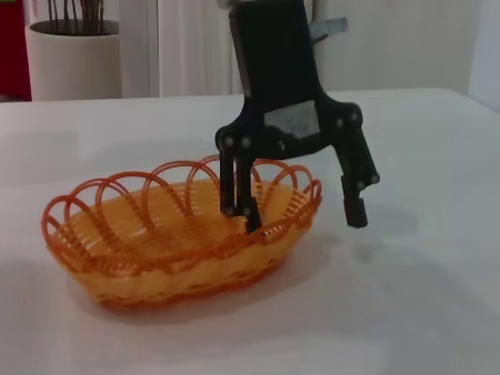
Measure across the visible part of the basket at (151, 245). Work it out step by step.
Actual span ≈ 15.3 cm
Opposite edges: (56, 258), (320, 202)
Apparent span = √((320 − 56)² + (258 − 202)²) = 270 px
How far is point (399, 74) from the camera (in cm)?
142.5
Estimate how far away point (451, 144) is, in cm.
68.5
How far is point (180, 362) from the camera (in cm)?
33.9
